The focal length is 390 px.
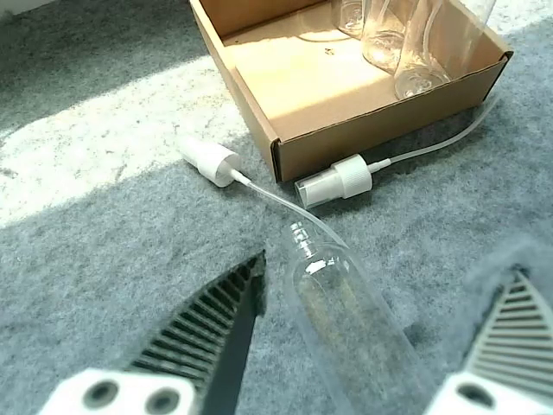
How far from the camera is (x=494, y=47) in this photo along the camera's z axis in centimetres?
23.2

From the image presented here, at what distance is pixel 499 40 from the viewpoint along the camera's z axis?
23.2cm

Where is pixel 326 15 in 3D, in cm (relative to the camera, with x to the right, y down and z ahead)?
(4.0, -15.4, 31.6)

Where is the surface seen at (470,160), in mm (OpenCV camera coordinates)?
(120, -29, 242)

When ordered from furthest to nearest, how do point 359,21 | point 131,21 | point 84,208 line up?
point 131,21 → point 359,21 → point 84,208

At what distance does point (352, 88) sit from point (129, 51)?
0.18 meters

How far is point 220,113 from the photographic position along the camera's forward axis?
0.912ft

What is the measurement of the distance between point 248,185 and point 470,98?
0.498ft

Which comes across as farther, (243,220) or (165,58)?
(165,58)

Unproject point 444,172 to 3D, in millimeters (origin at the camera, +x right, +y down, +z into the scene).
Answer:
(103, -21, 239)

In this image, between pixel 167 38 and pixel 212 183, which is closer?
pixel 212 183

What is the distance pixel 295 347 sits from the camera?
19.9 centimetres

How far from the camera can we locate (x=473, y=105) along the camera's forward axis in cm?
25.9

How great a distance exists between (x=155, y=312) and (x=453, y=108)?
22.0 cm

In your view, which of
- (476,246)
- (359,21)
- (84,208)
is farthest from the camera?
(359,21)

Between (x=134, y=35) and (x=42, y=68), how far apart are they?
7.8 cm

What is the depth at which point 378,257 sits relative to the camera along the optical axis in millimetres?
218

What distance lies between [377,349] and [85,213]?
19.1 cm

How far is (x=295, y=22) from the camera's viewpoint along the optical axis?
31.5cm

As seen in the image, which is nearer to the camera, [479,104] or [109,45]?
[479,104]

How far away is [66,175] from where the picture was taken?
0.26 metres

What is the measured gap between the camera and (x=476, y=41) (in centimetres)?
24.3

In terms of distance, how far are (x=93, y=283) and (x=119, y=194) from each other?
0.191ft
